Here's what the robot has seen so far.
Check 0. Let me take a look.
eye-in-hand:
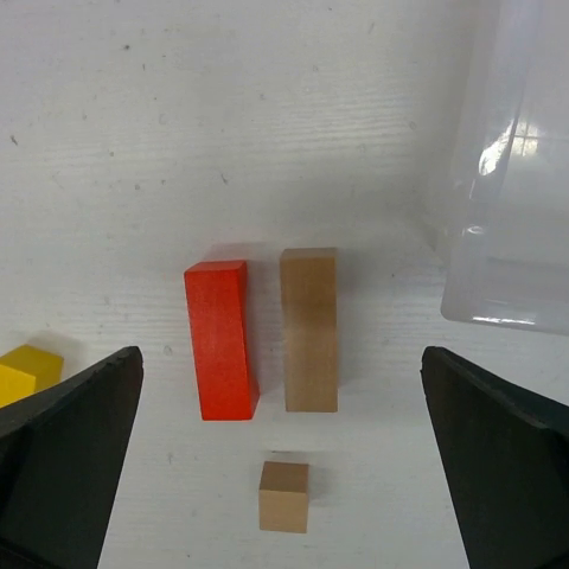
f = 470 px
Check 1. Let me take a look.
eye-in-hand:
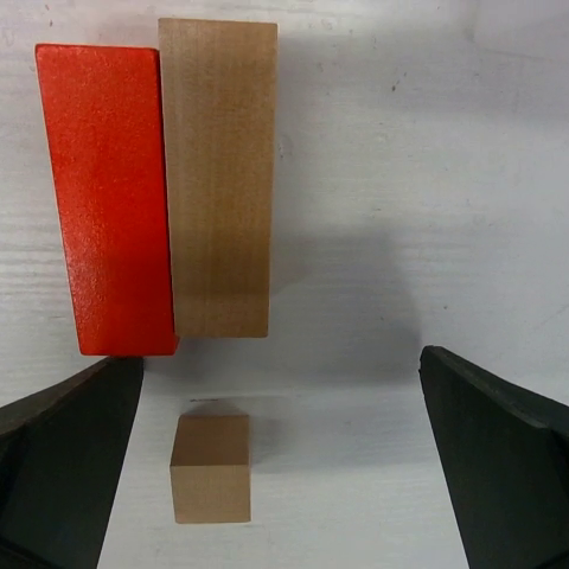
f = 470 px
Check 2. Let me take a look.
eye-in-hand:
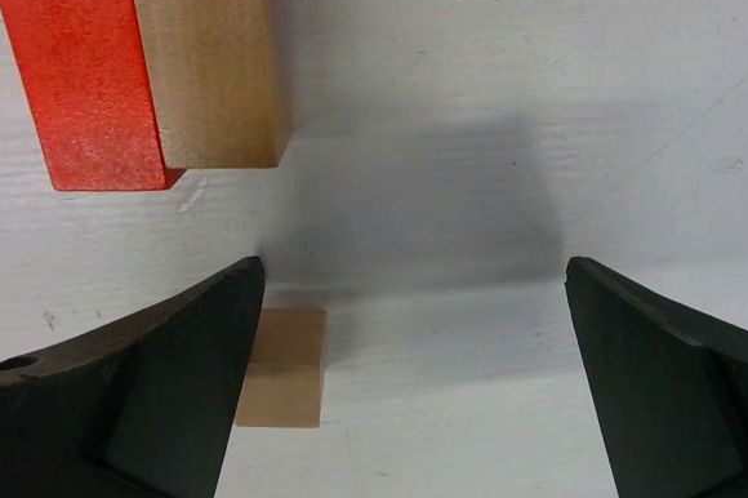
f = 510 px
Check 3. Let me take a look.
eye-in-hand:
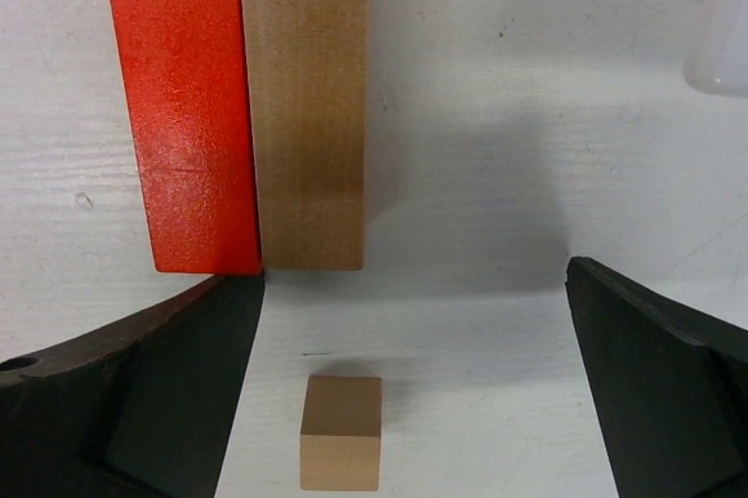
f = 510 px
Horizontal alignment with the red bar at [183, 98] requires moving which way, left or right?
Left.
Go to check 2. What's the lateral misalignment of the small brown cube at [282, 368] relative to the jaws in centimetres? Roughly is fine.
Left: 4 centimetres.
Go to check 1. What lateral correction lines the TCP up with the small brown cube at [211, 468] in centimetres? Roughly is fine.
Left: 2 centimetres.
